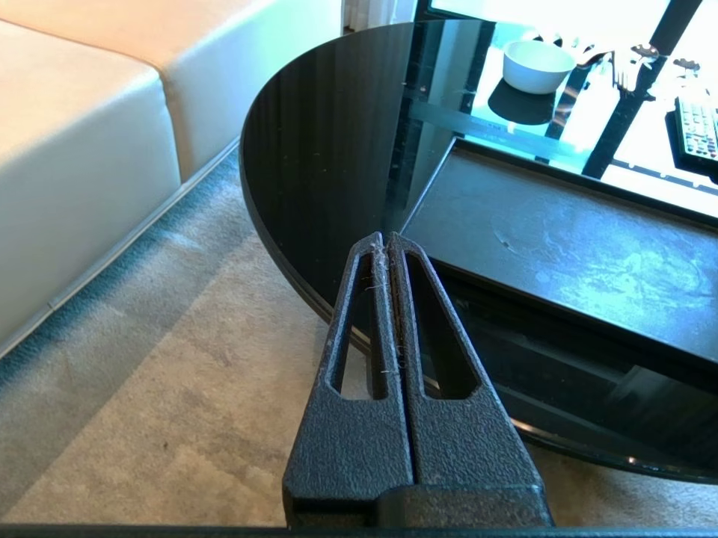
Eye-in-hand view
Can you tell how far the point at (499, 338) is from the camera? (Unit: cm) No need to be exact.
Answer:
Around 46 centimetres.
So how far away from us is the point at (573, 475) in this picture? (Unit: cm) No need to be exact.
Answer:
Around 83 centimetres.
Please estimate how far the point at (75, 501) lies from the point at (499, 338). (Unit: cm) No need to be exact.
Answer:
Around 69 centimetres.
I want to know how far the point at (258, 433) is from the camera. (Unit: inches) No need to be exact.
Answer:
Around 33 inches.
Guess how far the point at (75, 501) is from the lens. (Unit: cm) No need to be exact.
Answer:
Around 72 centimetres.
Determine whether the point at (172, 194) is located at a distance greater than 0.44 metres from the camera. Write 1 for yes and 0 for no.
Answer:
1
